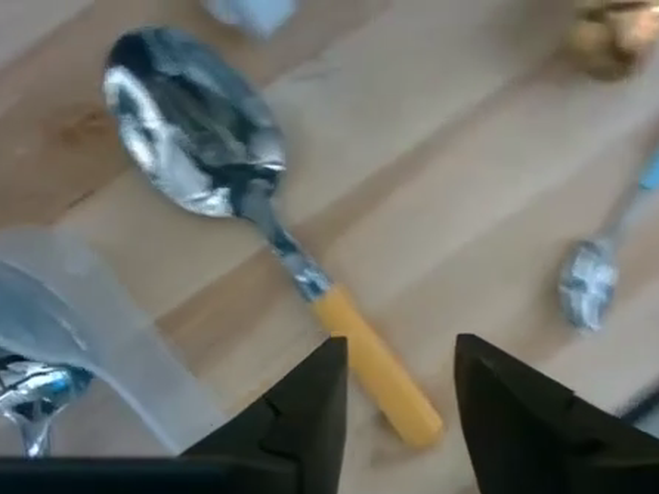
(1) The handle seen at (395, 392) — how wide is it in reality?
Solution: My estimate is 17 millimeters.
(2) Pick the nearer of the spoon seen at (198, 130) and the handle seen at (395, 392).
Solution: The spoon, by the look of it.
